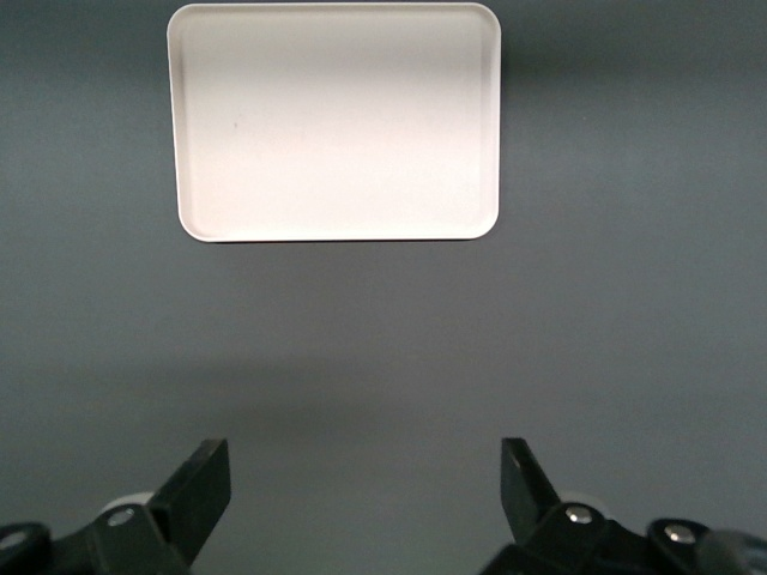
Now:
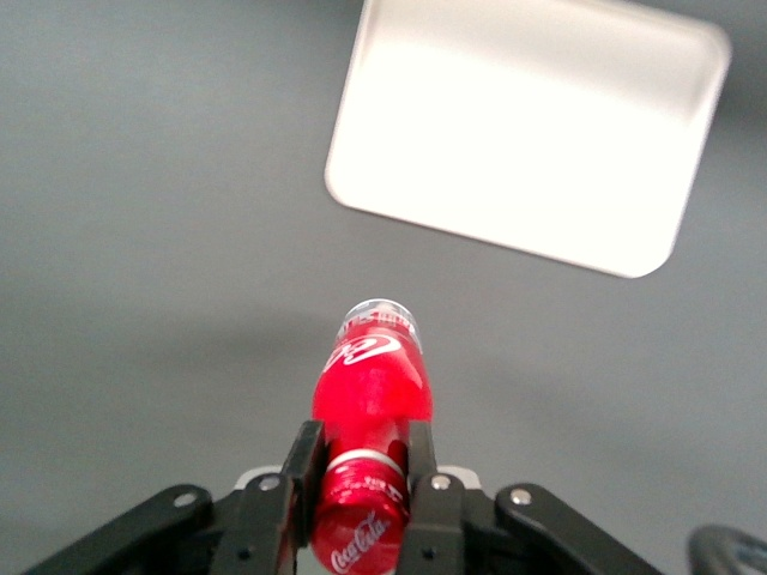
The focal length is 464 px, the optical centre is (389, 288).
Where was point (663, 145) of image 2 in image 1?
[469, 115]
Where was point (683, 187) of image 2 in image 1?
[498, 147]
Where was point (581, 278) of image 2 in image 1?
[430, 251]
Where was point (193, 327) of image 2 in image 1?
[105, 378]
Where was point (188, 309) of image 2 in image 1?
[97, 364]
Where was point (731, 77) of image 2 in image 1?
[511, 40]
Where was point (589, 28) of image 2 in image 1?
[372, 30]
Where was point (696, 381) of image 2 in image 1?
[561, 316]
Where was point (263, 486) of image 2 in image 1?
on the gripper
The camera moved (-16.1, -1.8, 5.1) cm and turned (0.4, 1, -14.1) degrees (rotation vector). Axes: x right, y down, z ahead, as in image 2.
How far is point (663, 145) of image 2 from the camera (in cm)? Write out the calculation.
In image 1: (469, 115)
Lens distortion: small
Without the rotation = (469, 115) rotated by (-0.4, -1, 14.1) degrees = (500, 143)
Disparity in x = 500 - 663 = -163 px
Pixels from centre = 500 - 389 = 111 px
Depth = (focal length * move right - pixels from centre * move ahead) / disparity = (464 * (-16.1) - 111 * 5.1) / (-163) = (-7470.4 - 566.1) / (-163) = -8036.5 / (-163) = 49.3 cm
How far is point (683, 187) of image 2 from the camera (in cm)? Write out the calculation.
In image 1: (498, 147)
Lens distortion: small
Without the rotation = (498, 147) rotated by (-0.4, -1, 14.1) degrees = (520, 181)
Disparity in x = 520 - 683 = -163 px
Pixels from centre = 520 - 389 = 131 px
Depth = (focal length * move right - pixels from centre * move ahead) / disparity = (464 * (-16.1) - 131 * 5.1) / (-163) = (-7470.4 - 668.1) / (-163) = -8138.5 / (-163) = 49.9 cm
